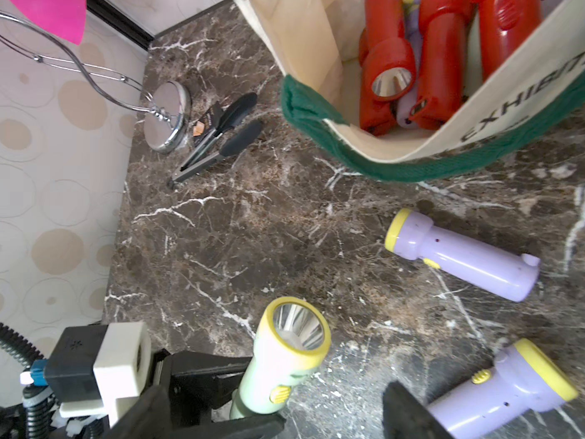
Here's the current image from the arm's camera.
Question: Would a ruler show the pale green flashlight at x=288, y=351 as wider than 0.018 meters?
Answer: yes

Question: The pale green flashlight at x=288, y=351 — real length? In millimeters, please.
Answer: Somewhere around 78 millimeters.

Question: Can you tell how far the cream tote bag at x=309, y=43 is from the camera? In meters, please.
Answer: Estimated at 0.26 meters.

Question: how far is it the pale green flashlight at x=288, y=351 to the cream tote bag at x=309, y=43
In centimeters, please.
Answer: They're about 25 centimeters apart.

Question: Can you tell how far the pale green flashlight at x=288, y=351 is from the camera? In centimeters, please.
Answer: It's about 16 centimeters away.

